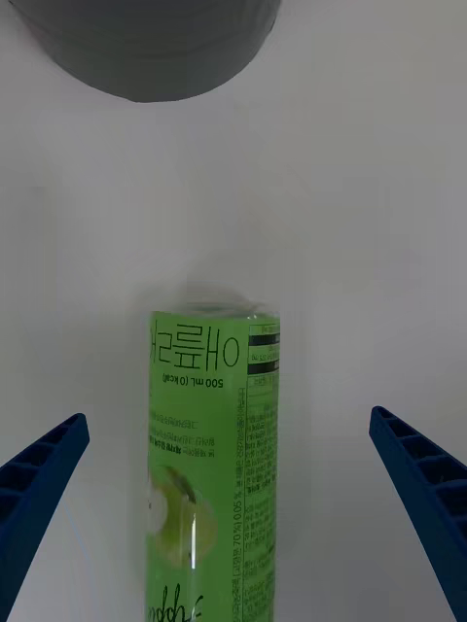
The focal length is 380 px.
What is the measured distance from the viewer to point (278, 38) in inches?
9.23

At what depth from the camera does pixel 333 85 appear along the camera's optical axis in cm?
23.5

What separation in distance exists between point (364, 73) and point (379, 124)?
3.4cm

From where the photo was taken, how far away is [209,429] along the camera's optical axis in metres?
0.159

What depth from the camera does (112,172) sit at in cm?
22.0

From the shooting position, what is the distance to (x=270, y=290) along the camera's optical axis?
0.737 ft

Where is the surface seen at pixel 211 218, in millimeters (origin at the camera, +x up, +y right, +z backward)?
(56, -12, -224)

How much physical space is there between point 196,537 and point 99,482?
0.258 ft

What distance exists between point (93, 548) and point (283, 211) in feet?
0.722

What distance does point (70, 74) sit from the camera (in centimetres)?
22.0

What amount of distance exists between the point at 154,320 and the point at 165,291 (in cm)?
4.8

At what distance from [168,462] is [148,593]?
0.062m

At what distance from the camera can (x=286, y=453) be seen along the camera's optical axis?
0.728 feet

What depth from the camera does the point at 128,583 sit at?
0.211 meters

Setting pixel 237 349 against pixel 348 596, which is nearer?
pixel 237 349

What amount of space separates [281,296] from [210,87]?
0.132 m

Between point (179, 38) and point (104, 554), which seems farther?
point (104, 554)

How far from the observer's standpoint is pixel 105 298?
0.710 feet

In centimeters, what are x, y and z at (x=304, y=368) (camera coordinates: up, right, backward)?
(-3.3, 4.2, -22.4)

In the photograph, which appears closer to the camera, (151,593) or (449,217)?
(151,593)

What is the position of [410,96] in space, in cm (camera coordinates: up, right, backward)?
(13.6, 11.2, -23.7)
